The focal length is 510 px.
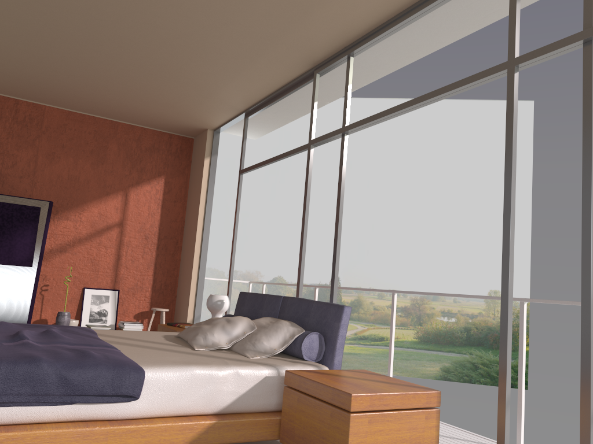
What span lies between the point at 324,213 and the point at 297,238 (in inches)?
67.2

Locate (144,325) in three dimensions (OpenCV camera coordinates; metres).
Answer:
(-2.12, 1.44, 7.15)

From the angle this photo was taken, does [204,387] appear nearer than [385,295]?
Yes

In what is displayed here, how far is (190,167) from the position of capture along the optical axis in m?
7.66

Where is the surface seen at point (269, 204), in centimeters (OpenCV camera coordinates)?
(-128, -84, 2450)

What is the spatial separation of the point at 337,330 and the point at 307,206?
1693 mm

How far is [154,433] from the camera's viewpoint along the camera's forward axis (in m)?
2.52

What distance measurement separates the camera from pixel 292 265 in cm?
2390

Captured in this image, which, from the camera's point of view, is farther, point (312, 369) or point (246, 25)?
point (246, 25)

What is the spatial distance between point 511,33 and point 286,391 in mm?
2412

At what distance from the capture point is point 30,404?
2312 millimetres

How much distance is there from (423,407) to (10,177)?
5.93m

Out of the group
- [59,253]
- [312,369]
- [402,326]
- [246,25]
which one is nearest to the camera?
[312,369]

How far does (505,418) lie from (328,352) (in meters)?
1.11

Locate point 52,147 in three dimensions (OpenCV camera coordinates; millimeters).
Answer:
(-3199, -983, 6730)

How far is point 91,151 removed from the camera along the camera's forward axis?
697cm

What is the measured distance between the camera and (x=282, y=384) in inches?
116

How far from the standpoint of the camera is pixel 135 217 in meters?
7.20

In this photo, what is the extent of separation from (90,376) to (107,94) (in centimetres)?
458

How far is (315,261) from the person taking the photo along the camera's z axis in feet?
77.9

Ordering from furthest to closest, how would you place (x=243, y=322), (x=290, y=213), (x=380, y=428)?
(x=290, y=213)
(x=243, y=322)
(x=380, y=428)

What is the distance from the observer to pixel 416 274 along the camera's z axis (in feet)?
75.2
